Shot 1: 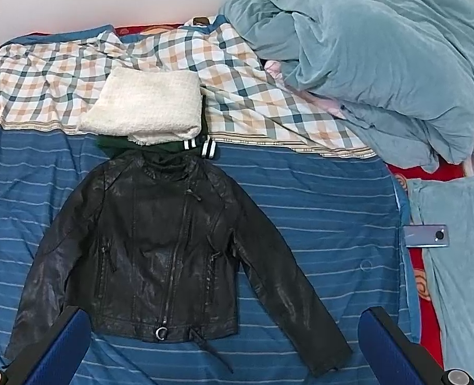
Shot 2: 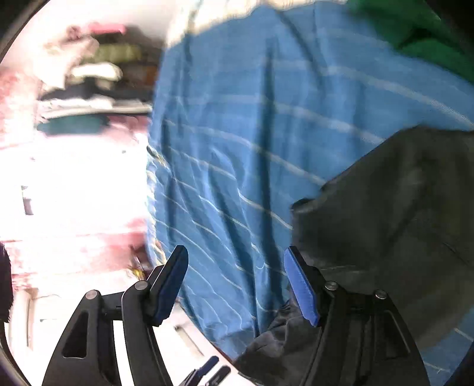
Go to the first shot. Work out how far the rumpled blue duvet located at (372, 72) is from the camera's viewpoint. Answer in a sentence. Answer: Its depth is about 83.8 cm.
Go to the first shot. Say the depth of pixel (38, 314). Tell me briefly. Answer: 60.6 cm, roughly.
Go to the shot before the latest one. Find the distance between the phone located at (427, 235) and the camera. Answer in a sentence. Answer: The camera is 85.3 cm from the phone located at (427, 235).
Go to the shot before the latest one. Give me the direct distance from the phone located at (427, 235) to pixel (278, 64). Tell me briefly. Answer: Best guess: 75.2 cm.
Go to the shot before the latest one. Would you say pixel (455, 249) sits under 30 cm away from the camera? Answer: No
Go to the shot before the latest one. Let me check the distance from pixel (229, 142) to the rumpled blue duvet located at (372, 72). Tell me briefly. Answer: Somewhere around 48.5 cm.
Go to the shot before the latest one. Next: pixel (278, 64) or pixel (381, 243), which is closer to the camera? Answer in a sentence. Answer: Pixel (381, 243) is in front.
